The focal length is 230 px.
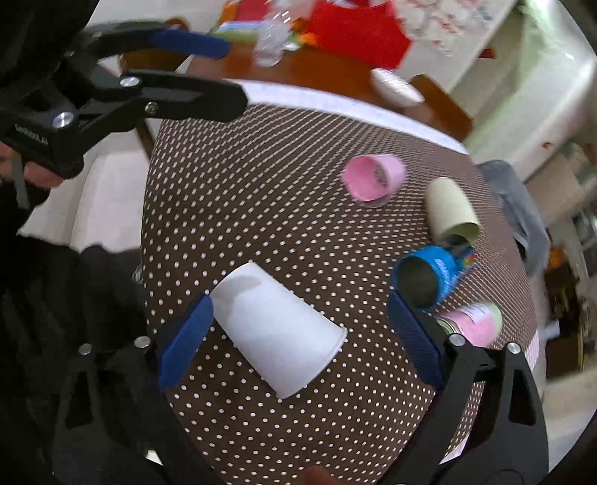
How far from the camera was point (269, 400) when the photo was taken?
15.1cm

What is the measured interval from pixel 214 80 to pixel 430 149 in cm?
54.9

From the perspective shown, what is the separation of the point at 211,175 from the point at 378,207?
214 mm

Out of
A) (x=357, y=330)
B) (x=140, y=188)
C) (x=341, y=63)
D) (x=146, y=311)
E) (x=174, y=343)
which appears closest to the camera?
(x=174, y=343)

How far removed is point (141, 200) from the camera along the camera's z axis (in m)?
0.90

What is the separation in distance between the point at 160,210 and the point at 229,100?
0.17 m

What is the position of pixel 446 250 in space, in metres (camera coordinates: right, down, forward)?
(0.175, 0.024, 0.236)

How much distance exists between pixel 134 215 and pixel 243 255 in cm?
96.7

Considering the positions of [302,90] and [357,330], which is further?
[302,90]

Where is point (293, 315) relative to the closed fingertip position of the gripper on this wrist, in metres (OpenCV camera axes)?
(-0.005, 0.015, 0.005)

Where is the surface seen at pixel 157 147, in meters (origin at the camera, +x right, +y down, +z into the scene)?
(-0.176, -0.102, 0.232)

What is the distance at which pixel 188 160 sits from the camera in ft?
0.78

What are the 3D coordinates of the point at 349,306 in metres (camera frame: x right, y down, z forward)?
(0.050, 0.075, 0.217)

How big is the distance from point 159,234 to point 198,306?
13.0 cm

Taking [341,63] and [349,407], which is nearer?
[349,407]

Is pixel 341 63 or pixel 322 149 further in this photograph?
pixel 341 63

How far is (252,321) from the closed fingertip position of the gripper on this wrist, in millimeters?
36

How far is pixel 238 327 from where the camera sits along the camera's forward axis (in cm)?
13.4

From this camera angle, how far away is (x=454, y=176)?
0.45 m

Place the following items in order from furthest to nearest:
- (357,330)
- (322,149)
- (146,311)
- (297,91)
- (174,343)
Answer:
(297,91) → (322,149) → (357,330) → (146,311) → (174,343)

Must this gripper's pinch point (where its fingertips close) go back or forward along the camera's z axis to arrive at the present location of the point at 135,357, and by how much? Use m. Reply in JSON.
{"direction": "back", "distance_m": 0.075}

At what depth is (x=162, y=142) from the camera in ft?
0.78

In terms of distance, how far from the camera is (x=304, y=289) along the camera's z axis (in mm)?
211

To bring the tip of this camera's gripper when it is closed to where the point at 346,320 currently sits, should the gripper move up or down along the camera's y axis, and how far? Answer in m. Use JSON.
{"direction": "down", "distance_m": 0.050}

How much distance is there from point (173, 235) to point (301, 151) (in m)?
0.20

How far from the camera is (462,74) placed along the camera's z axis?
0.97 meters

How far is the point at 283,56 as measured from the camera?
492mm
